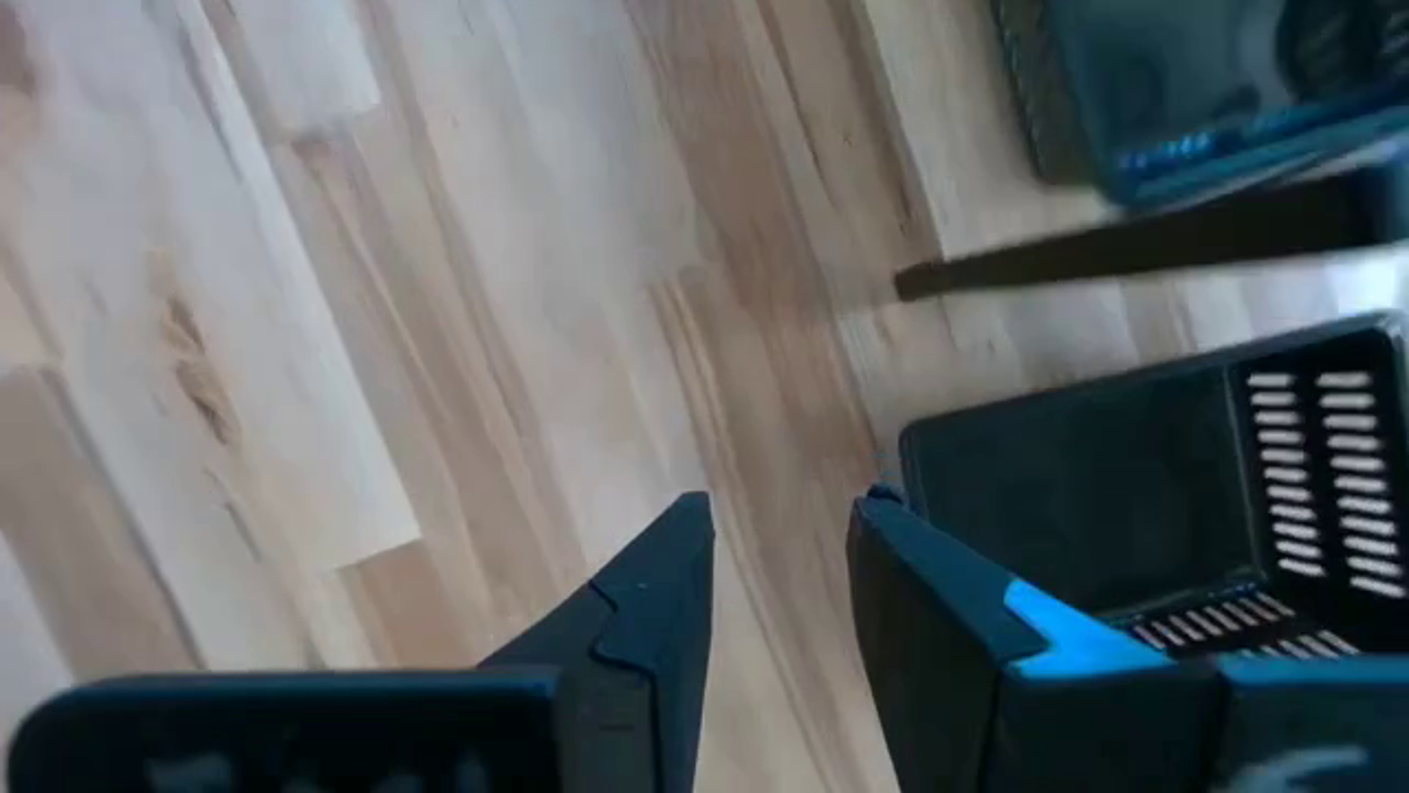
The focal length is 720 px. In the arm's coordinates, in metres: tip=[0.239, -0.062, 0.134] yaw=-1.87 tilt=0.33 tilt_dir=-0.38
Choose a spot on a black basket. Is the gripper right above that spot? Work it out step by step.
Black basket: at (1181, 487)
Going straight down, the gripper lands at: (734, 438)
Gap right in the picture ≈ 0.169 m
Gap up in the picture ≈ -0.019 m
Picture right, in the arm's axes = (cos(yaw), sin(yaw)) = (cos(-1.87), sin(-1.87)) = (-0.295, -0.956)
Picture up, in the arm's axes = (-sin(yaw), cos(yaw)) = (0.956, -0.295)
Move = gap right * picture right + gap up * picture up = 0.169 * (-0.295, -0.956) + (-0.019) * (0.956, -0.295) = (-0.068, -0.156) m
Target = tip + move = (0.239, -0.062) + (-0.068, -0.156) = (0.171, -0.218) m
Length of the move = sqrt((-0.068)^2 + (-0.156)^2) = 0.170 m
Lined up (within 0.02 m)? 0.170 >= 0.02, so no
